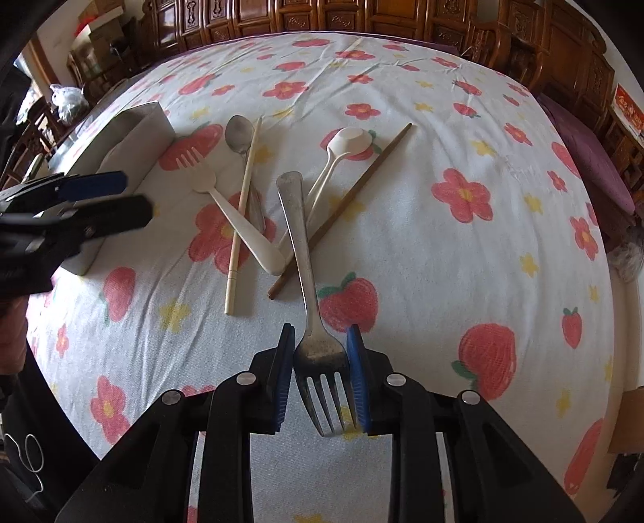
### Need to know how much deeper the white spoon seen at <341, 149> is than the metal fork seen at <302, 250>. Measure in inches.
1.4 inches

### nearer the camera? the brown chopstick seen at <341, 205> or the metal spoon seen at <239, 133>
the brown chopstick

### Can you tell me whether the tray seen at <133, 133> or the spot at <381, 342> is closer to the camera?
the spot at <381, 342>

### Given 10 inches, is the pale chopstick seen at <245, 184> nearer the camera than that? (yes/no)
yes

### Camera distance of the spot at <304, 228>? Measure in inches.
6.0 inches

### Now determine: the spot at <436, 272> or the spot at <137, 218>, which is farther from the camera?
the spot at <436, 272>

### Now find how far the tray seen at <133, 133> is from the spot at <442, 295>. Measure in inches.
12.0 inches

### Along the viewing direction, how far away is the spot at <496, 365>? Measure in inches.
4.6 inches

